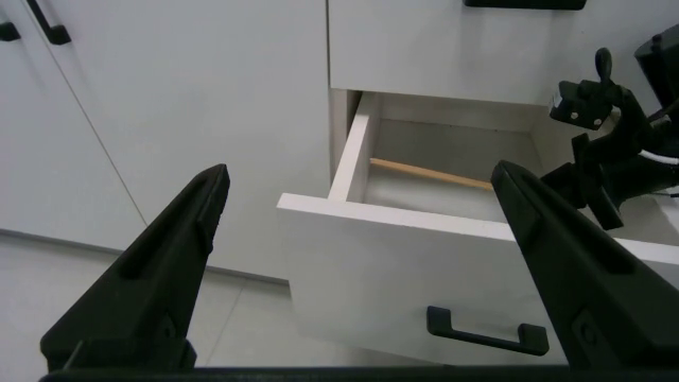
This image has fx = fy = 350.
Give me the depth of the point at (223, 354). about 68.5 centimeters
the depth at the white cabinet door at (159, 96)? about 47.5 centimeters
Where along the depth axis is the white drawer at (403, 264), counting from the camera? about 29.3 centimeters
